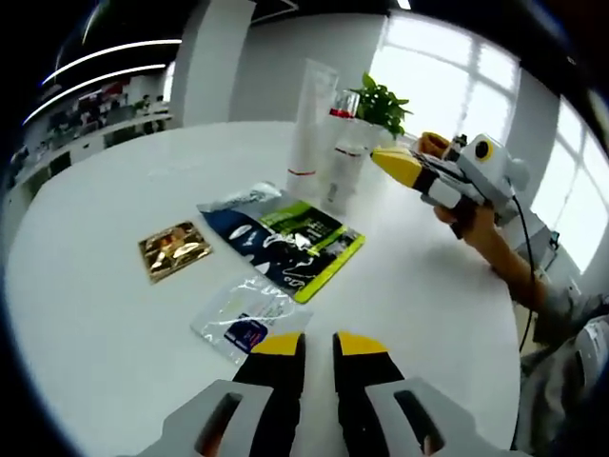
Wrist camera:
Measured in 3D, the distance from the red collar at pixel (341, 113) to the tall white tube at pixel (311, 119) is 3.3 in.
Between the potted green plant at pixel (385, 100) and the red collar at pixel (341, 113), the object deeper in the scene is the potted green plant.
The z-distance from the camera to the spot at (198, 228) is 7.0 in.
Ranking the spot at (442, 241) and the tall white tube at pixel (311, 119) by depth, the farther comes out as the spot at (442, 241).
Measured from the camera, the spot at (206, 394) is 1.7 in away.
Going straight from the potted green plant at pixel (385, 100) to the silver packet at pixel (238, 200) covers 34.6 in.
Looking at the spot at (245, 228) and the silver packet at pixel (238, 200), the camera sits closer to the spot at (245, 228).
